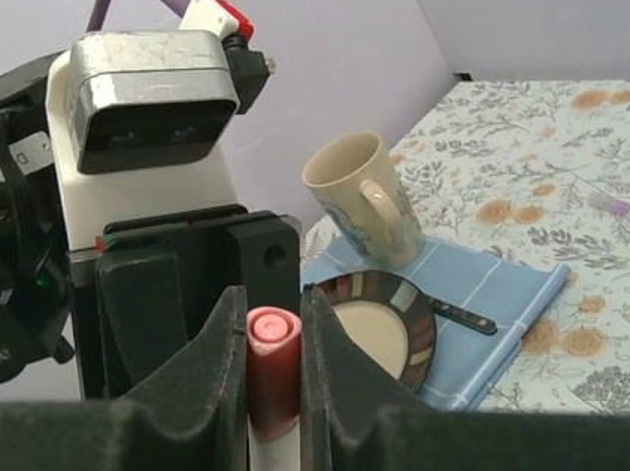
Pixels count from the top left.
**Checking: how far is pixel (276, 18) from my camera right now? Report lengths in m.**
roughly 0.767 m

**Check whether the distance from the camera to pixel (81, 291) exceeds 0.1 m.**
yes

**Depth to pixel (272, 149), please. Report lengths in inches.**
roughly 31.6 in

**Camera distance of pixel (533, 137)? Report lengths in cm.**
roughly 71.5 cm

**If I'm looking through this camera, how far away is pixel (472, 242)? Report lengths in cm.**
roughly 63.4 cm

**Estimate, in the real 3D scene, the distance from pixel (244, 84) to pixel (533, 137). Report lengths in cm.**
roughly 61.4 cm

